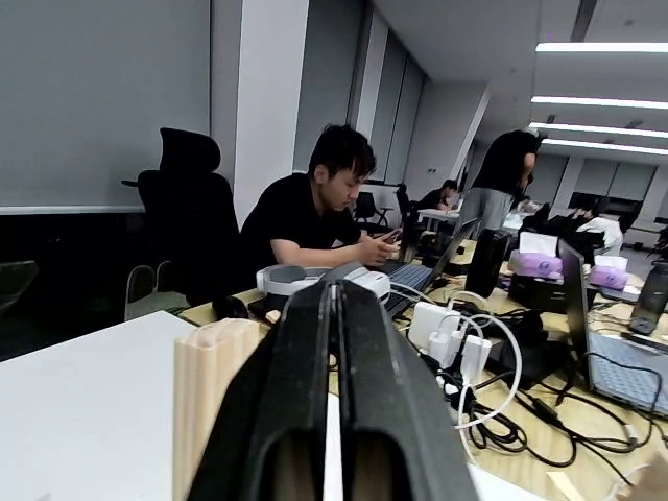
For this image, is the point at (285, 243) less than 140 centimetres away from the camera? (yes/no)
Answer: Yes
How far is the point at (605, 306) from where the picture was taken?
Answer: ~106.7 centimetres
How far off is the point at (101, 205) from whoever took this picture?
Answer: ~125.3 centimetres
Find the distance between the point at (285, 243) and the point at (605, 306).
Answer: ~109.1 centimetres
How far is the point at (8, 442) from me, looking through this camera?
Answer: ~30.8 centimetres
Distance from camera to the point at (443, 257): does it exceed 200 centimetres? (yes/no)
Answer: No
